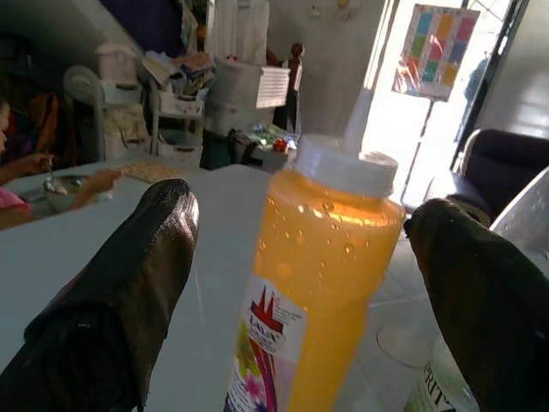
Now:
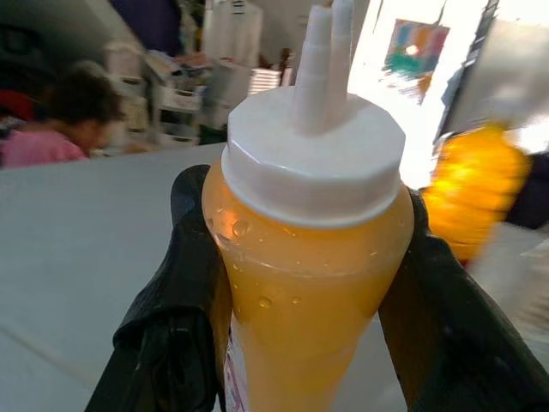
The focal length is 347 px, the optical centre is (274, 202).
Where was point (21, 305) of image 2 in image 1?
out of view
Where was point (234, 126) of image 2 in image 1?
moved
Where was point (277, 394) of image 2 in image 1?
out of view
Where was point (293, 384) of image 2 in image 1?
out of view
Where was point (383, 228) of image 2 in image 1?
moved
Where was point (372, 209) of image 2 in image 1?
moved
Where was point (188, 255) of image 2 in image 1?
on the gripper
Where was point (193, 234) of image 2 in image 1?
on the gripper
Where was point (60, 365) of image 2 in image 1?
out of view
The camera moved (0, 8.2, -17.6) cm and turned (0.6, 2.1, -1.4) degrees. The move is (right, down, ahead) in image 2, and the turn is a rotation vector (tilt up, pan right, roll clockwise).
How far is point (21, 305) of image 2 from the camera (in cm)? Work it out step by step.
Same point in image 1: out of view, so can't triangulate
Estimated depth ≈ 21.5 cm
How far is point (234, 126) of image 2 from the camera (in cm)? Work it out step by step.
Same point in image 1: it moved, so can't triangulate
Estimated depth ≈ 6.4 cm
